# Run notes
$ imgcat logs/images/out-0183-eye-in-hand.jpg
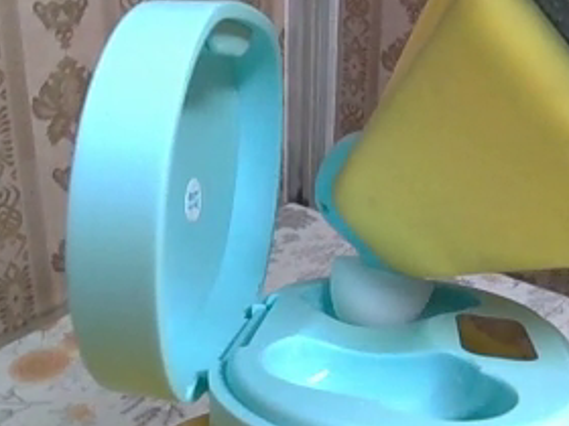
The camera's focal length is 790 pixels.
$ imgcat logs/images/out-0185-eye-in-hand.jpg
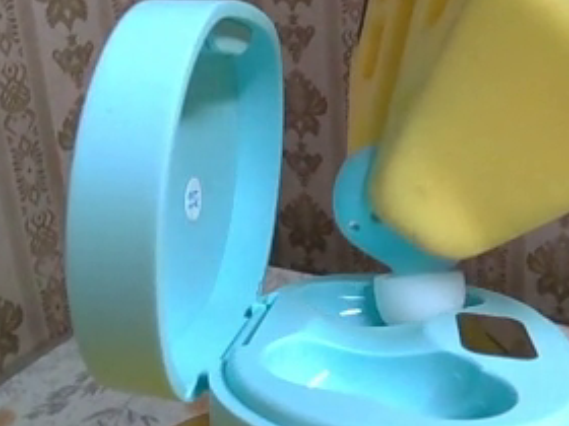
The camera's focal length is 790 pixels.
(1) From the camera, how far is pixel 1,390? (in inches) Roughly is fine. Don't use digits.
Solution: Twenty-seven inches.
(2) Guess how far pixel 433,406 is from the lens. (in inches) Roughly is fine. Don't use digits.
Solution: Three inches.
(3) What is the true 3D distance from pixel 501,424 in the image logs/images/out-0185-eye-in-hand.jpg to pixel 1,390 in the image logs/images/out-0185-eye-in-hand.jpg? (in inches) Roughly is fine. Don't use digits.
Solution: Twenty-six inches.
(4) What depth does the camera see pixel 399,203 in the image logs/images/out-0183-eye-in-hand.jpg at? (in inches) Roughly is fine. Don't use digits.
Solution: Three inches.
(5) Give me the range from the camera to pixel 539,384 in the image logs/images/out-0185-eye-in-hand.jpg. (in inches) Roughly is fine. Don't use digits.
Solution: Three inches.
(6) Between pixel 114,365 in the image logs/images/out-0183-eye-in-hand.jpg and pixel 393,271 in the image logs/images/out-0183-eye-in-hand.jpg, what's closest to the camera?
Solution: Pixel 114,365 in the image logs/images/out-0183-eye-in-hand.jpg.
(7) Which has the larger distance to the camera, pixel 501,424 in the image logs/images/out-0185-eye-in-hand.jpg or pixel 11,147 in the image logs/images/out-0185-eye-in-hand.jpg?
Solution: Pixel 11,147 in the image logs/images/out-0185-eye-in-hand.jpg.
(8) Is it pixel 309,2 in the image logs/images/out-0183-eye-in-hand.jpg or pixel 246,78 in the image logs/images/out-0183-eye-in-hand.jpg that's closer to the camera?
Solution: Pixel 246,78 in the image logs/images/out-0183-eye-in-hand.jpg.
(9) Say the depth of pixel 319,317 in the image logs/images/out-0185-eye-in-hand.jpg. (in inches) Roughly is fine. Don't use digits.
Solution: Four inches.
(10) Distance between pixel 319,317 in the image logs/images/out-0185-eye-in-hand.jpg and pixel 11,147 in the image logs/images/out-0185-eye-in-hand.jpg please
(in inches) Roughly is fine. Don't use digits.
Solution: Twenty-six inches.
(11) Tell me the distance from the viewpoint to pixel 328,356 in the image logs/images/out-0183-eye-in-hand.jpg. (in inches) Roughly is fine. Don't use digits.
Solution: Three inches.
